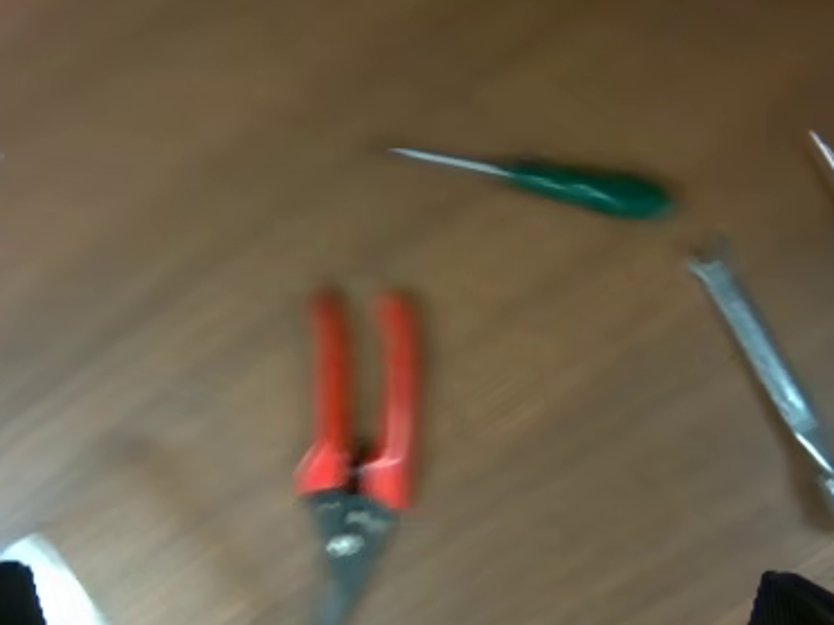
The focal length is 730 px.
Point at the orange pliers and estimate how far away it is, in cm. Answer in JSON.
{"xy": [351, 482], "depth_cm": 33.6}
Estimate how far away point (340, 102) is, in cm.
36.1
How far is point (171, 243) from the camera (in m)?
0.369
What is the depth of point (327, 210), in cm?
35.8
